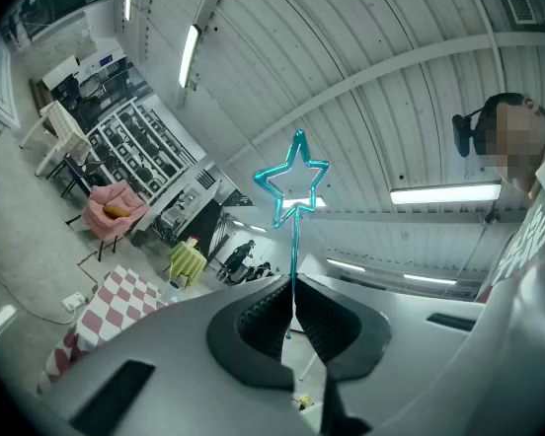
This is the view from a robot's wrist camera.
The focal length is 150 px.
distance from camera to point 160,196? No need to be exact.
~291 cm
Find the distance between point 311,180 and the camera. No need to be exact.
~250 cm
Straight-line distance, point 153,181 to point 194,290? No need to be exact.
~234 cm
what's the real distance point 278,270 to point 160,196
No need to be exact.
~372 cm
I need to know: is point 194,290 nearer the camera than point 392,210 is?
no
Camera distance of point 153,181? No need to be exact.
~254 cm
How far do you reckon point 311,180 is from point 369,82? No need to be exact.
~173 cm
